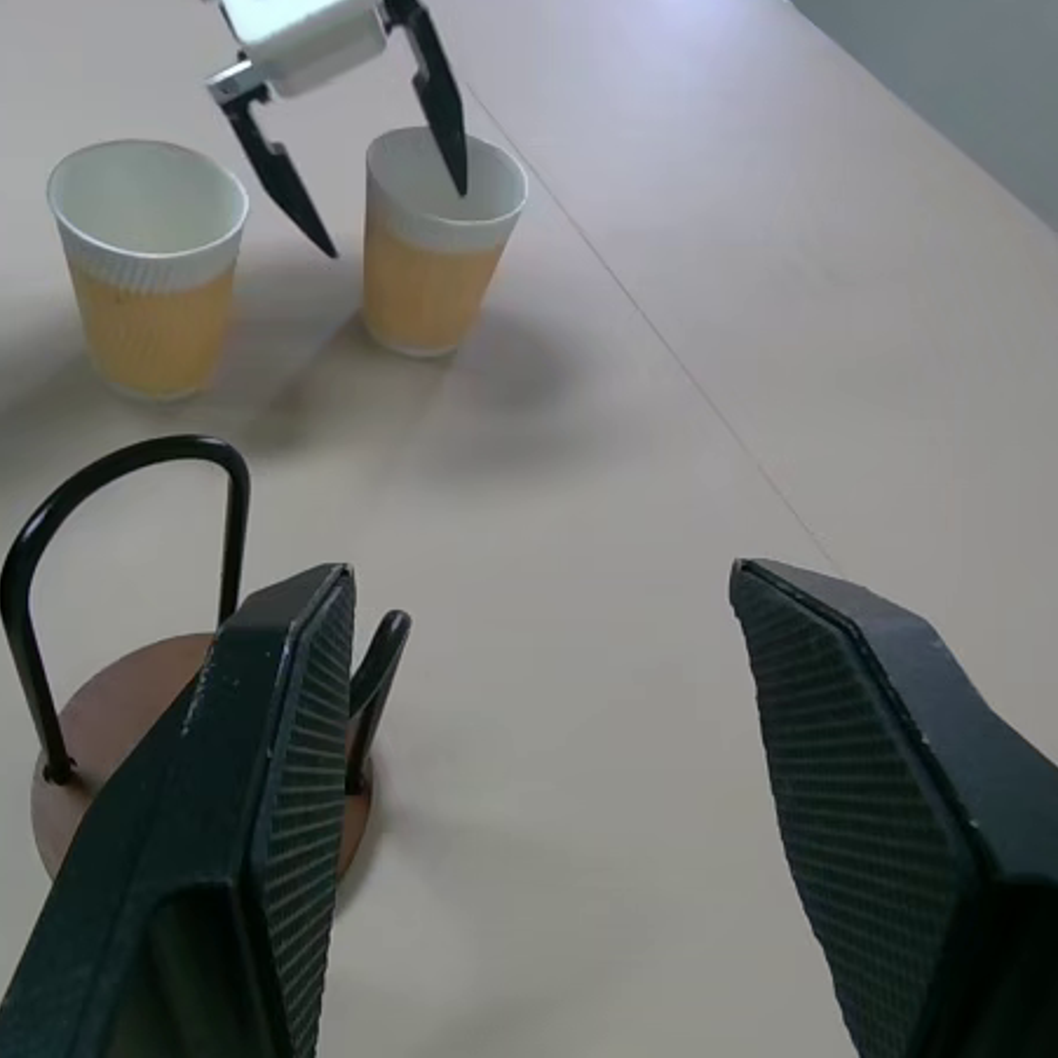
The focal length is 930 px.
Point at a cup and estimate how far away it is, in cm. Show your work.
Location: (146, 212)
Endpoints: (132, 142), (199, 389)
Apparent size = sqrt((199 - 132)^2 + (389 - 142)^2) = 256 px
Real size: about 10.0 cm
Depth = focal length * real size / apparent size = 930 * 10.0 / 256 = 36.3 cm
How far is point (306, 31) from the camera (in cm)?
29.8
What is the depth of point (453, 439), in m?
0.415
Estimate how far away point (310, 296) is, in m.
0.448
